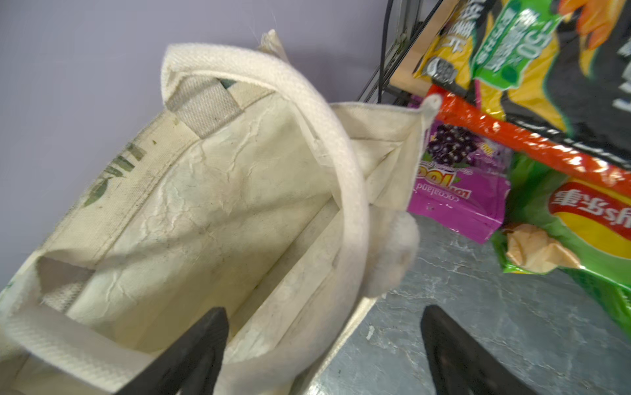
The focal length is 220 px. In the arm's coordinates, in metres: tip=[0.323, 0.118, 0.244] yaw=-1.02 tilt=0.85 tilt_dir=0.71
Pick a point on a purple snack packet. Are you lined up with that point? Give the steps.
Purple snack packet: pixel (457, 198)
Where the gripper would land if lowered straight down: (347, 298)
Gap right in the image ~ 0.130 m
Gap up in the image ~ 0.096 m
Image right, in the arm's axes = (cos(yaw), sin(yaw)) = (cos(-1.02), sin(-1.02)) = (0.523, -0.852)
Image up, in the arm's axes = (-sin(yaw), cos(yaw)) = (0.852, 0.523)
Move = gap right * image right + gap up * image up = 0.130 * (0.523, -0.852) + 0.096 * (0.852, 0.523) = (0.150, -0.061) m
New position = tip + move = (0.323, 0.118) + (0.150, -0.061) = (0.473, 0.057) m
Length of the move = sqrt(0.150**2 + (-0.061)**2) = 0.162 m
Lined up (within 0.02 m)? 0.162 >= 0.02, so no
